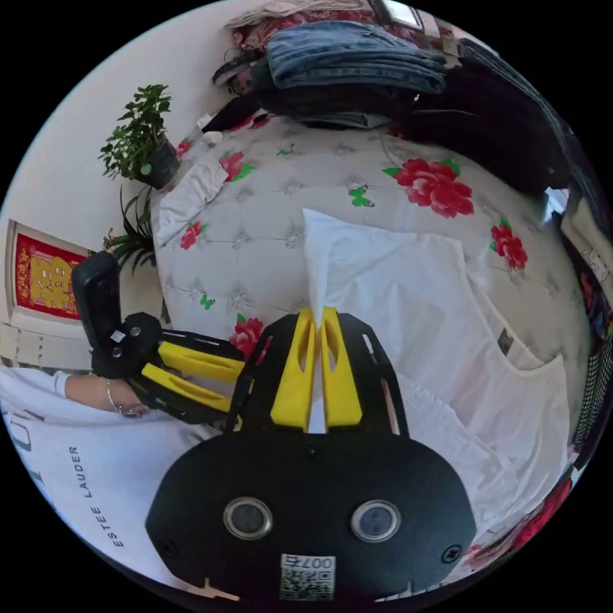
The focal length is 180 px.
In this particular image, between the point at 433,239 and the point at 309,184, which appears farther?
the point at 309,184

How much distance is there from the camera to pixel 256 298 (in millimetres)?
320

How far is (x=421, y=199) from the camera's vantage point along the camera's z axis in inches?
9.78

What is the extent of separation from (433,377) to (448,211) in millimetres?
282

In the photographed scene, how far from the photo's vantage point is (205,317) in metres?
0.35

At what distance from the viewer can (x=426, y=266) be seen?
0.23 meters

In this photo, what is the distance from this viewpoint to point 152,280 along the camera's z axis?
1260 millimetres

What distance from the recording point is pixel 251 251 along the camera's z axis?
1.120ft

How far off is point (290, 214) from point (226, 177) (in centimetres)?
30.6

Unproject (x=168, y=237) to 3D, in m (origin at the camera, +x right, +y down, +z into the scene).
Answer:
(-0.464, -0.252, 0.458)

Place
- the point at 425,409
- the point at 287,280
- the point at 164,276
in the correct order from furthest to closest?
1. the point at 164,276
2. the point at 287,280
3. the point at 425,409

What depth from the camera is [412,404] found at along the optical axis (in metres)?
0.21

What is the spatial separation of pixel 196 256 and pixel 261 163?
0.31 m

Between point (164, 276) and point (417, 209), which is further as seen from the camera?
point (164, 276)

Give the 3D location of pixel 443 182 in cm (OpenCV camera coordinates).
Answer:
(27.0, -25.9, 23.5)

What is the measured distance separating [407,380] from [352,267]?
7.25 inches

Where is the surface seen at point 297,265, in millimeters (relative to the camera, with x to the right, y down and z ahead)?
(-18, -83, 304)

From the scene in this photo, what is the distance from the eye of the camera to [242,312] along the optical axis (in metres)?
0.33

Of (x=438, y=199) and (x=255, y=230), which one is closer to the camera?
(x=438, y=199)

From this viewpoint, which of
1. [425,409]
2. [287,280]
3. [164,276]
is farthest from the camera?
[164,276]

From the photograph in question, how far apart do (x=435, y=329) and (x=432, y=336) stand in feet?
0.04

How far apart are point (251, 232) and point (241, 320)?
0.616 ft

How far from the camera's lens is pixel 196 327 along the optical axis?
36.0 centimetres
